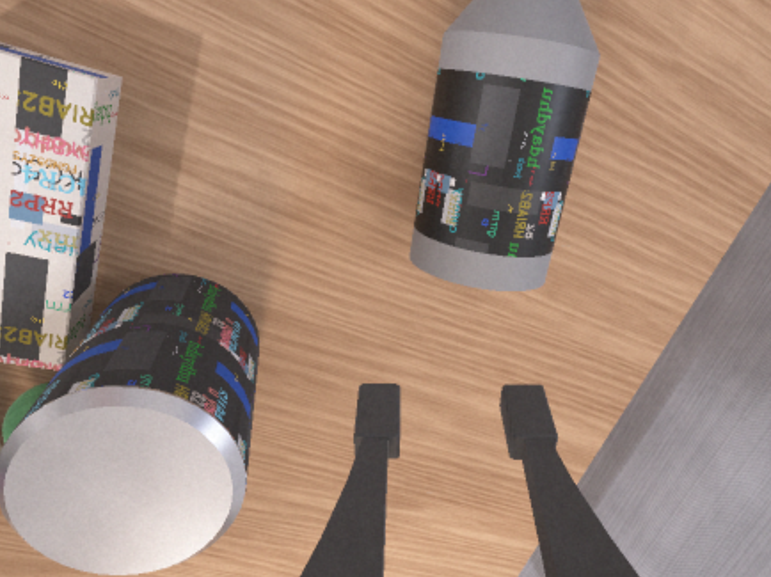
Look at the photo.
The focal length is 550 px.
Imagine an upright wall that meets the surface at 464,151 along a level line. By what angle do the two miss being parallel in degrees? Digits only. 44
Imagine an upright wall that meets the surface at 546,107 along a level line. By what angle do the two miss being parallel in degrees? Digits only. 85
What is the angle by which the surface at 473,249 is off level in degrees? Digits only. 26
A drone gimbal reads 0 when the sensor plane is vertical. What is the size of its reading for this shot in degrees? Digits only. 67
